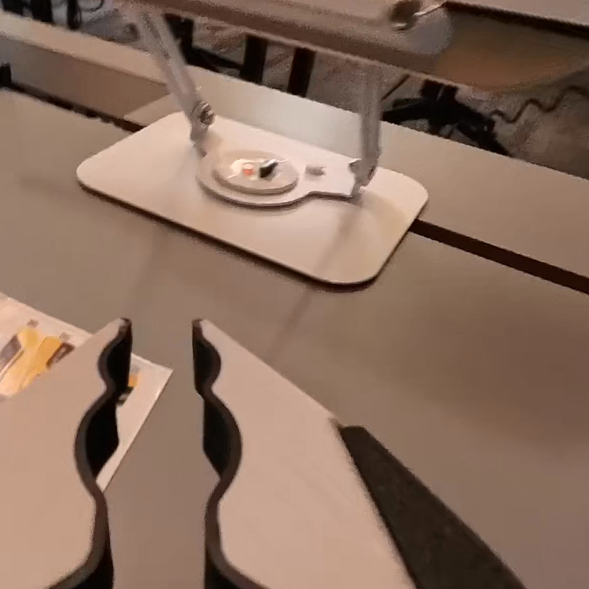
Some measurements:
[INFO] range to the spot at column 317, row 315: 31.1 centimetres.
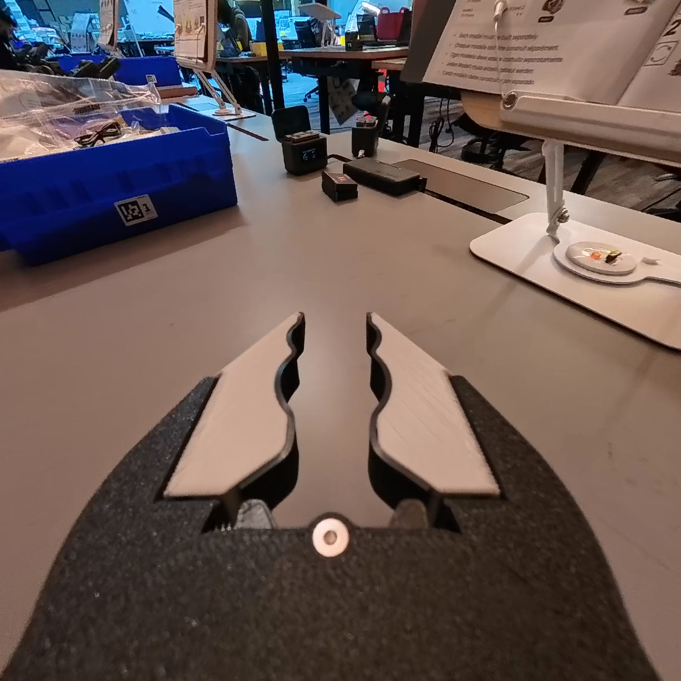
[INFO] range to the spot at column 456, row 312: 28.2 centimetres.
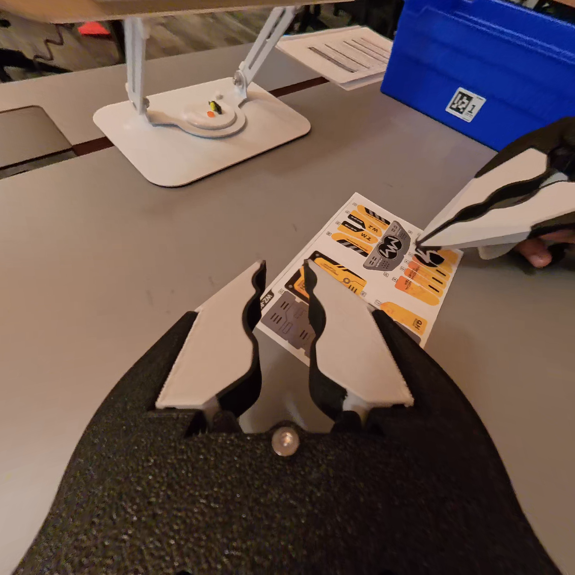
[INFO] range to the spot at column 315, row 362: 7.5 centimetres.
